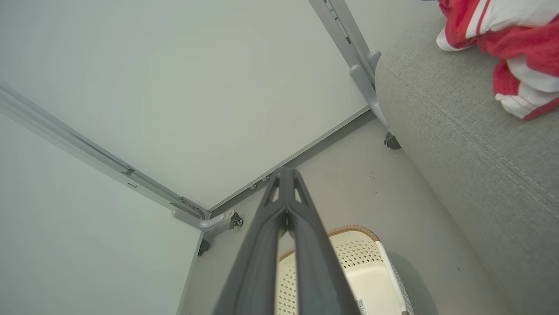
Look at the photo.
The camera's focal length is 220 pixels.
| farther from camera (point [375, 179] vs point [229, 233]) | point [229, 233] |
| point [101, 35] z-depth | 25 inches |
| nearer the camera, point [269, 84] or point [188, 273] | point [269, 84] |
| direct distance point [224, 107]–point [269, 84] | 7 inches |
